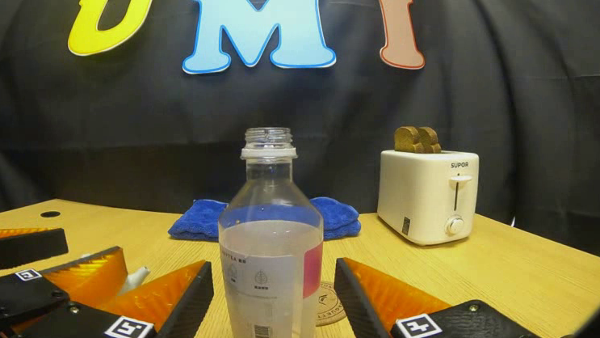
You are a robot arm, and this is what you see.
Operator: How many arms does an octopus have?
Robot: An octopus has eight arms.
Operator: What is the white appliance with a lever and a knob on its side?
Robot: A toaster
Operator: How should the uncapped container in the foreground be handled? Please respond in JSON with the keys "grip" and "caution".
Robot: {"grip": "Hold it gently around the middle of the body", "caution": "Keep it upright, as it has no cap and any contents could spill"}
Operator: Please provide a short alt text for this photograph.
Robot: Orange and black gripper fingers flank an open bottle on a wooden table, with other household items behind it.
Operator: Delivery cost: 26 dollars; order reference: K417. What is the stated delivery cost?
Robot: 26 dollars
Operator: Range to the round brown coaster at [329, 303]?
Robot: 0.256 m.
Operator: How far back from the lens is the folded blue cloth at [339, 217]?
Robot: 0.483 m.
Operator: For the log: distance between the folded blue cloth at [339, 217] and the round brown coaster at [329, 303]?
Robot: 0.240 m.
